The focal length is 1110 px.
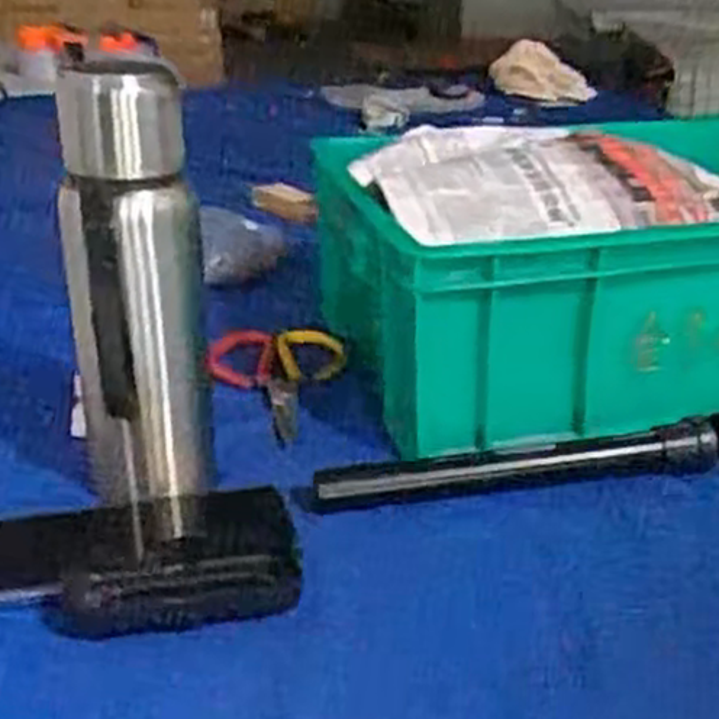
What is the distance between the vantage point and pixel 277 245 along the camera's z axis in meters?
1.006

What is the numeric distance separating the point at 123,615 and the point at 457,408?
9.59 inches

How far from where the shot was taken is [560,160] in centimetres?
76.1

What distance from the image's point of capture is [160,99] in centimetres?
54.6

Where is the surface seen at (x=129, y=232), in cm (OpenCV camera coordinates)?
(-11.8, -6.5, 58.5)

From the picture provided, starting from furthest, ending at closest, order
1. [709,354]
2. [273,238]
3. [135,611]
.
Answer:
[273,238]
[709,354]
[135,611]

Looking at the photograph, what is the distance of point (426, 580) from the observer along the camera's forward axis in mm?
604

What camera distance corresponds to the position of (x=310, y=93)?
1.672m

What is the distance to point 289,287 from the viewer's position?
0.994 meters

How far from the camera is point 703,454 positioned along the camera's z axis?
26.04 inches

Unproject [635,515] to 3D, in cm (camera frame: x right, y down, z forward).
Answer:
(16.0, 9.0, 63.2)

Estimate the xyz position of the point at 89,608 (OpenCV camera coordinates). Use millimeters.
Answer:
(-133, 123, 558)

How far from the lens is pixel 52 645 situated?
0.551 metres

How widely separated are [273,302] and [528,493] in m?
0.406

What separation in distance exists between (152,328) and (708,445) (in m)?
0.335

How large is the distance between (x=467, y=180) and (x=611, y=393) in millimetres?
173

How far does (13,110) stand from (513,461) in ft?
3.946

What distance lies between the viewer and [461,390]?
68.5 centimetres

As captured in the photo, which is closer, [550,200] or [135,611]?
[135,611]

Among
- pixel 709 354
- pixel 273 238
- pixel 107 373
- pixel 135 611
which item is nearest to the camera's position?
pixel 135 611

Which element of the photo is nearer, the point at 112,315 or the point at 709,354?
the point at 112,315

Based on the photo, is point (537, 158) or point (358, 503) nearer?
point (358, 503)

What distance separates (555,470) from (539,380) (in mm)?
60
